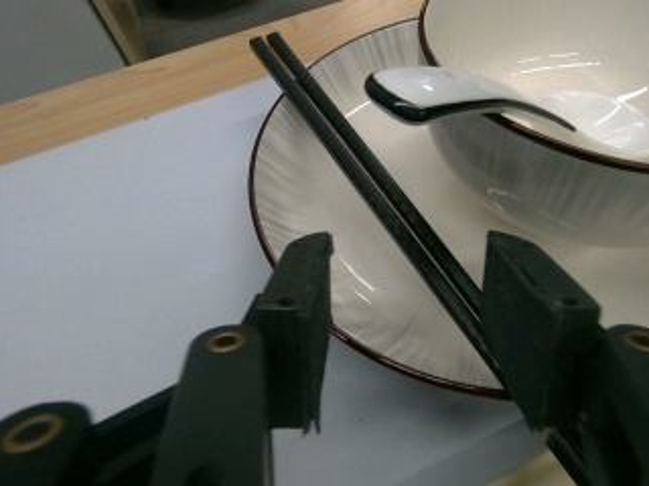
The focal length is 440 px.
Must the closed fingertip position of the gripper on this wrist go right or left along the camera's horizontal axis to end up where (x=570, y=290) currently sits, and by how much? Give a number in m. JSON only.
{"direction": "right", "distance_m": 0.021}

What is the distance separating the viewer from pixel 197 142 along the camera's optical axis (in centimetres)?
22.6

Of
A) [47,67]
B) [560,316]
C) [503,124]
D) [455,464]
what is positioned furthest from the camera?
[47,67]

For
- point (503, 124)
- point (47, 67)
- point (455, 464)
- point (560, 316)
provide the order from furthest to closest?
1. point (47, 67)
2. point (455, 464)
3. point (503, 124)
4. point (560, 316)

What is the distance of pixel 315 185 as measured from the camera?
0.18 meters

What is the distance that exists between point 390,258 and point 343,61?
98mm

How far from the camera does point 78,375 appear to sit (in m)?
0.16

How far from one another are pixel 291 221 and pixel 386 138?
6.2 cm

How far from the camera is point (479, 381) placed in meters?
0.10

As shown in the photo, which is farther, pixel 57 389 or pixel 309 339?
pixel 57 389

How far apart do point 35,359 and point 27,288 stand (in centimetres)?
3.5

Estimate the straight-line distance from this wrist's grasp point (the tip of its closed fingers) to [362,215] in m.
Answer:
0.06

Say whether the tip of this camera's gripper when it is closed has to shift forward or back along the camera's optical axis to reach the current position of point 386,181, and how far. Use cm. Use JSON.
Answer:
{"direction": "forward", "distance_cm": 2.7}

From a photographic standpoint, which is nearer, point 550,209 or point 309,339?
point 309,339

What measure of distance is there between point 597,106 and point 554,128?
0.06 m

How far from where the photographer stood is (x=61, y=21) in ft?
3.51

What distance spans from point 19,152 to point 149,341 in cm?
18.2

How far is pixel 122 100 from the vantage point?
0.29m

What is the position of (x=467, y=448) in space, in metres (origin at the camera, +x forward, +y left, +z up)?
(0.127, -0.042, -0.061)

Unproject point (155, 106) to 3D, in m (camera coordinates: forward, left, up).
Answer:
(0.283, 0.104, 0.085)

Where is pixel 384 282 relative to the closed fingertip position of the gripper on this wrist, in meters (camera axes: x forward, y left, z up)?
(0.042, -0.002, -0.006)

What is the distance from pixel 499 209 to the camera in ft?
0.42

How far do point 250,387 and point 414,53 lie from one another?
189mm

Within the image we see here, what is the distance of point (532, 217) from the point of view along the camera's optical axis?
11.8cm

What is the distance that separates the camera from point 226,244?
0.19 meters

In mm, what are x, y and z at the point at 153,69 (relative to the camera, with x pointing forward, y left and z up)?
(308, 115, 117)

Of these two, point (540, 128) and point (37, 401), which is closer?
point (540, 128)
